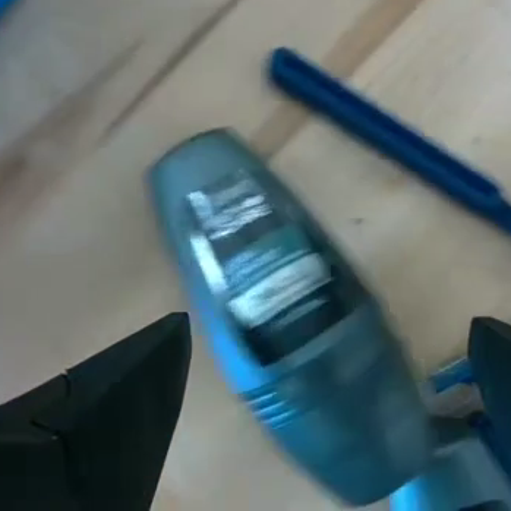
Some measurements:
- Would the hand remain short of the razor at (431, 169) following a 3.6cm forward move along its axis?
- yes
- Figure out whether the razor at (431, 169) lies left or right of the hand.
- right
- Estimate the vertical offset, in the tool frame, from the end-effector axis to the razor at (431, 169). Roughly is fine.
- 3cm up
